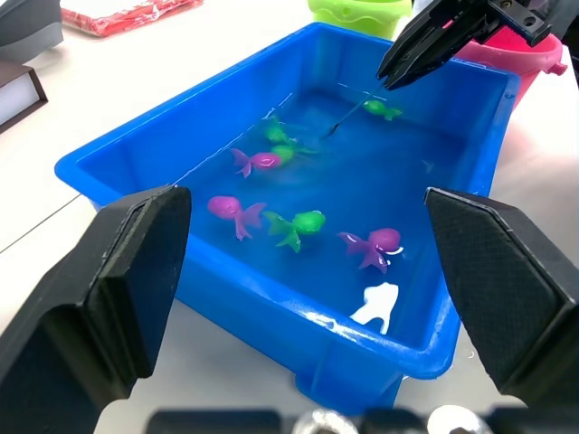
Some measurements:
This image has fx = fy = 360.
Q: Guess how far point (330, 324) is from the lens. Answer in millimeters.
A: Around 122 millimeters
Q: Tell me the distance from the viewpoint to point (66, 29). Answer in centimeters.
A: Around 49.0 centimeters
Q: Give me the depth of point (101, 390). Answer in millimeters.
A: Around 63 millimeters
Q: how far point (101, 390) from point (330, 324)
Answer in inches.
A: Around 3.0 inches
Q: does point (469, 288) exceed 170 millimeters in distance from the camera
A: No
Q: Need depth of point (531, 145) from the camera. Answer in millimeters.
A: Around 344 millimeters
